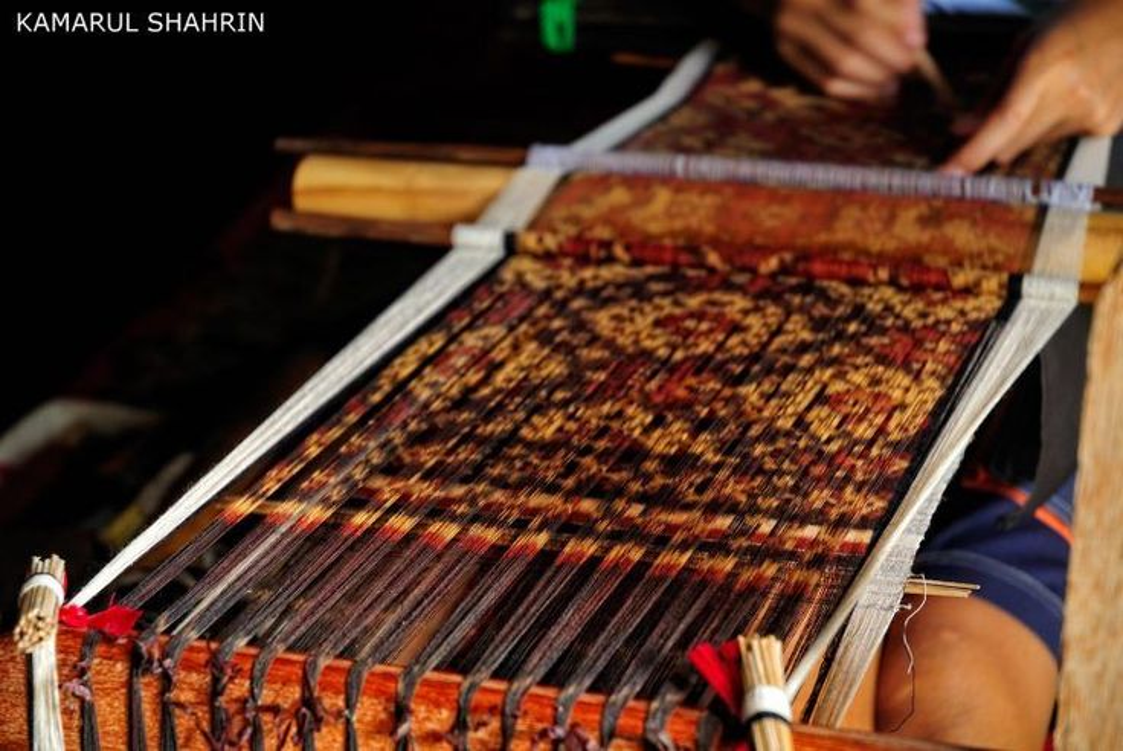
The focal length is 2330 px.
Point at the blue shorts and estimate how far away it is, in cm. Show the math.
Position in the image: (1004, 553)
Edges: (946, 496), (1062, 603)
Span in the image = sqrt((1062 - 946)^2 + (603 - 496)^2) = 158 px
Physical span: about 11.4 cm
Distance = focal length * physical span / span in the image = 2330 * 11.4 / 158 = 168.1 cm
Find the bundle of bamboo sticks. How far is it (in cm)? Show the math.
Position in the image: (40, 603)
Edges: (26, 652), (51, 556)
Span in the image = sqrt((51 - 26)^2 + (652 - 556)^2) = 99 px
Physical span: about 5.4 cm
Distance = focal length * physical span / span in the image = 2330 * 5.4 / 99 = 127.1 cm
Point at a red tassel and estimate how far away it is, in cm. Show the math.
Position in the image: (101, 620)
Edges: (58, 615), (139, 618)
Span in the image = sqrt((139 - 58)^2 + (618 - 615)^2) = 81 px
Physical span: about 4.4 cm
Distance = focal length * physical span / span in the image = 2330 * 4.4 / 81 = 126.6 cm
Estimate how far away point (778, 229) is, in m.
1.72
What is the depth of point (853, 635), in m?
1.31
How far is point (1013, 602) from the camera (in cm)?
163.2
